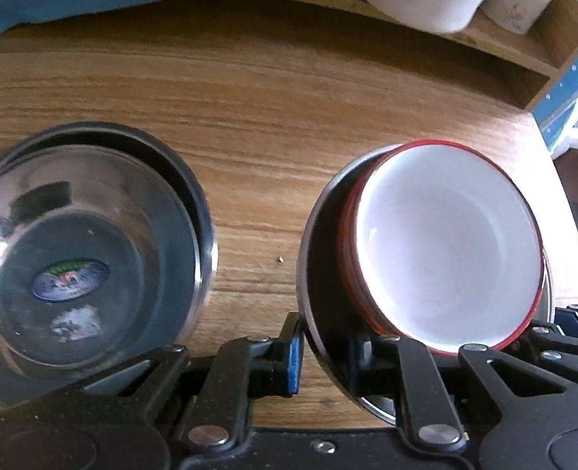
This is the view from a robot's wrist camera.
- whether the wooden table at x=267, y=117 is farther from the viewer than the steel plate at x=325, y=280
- yes
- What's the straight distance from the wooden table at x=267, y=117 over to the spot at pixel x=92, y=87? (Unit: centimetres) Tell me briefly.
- Looks like 14.7 cm.
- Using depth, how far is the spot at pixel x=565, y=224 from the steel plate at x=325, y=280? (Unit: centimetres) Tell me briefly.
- About 29.8 cm.
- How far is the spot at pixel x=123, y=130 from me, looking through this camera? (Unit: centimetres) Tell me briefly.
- Its depth is about 22.3 cm.
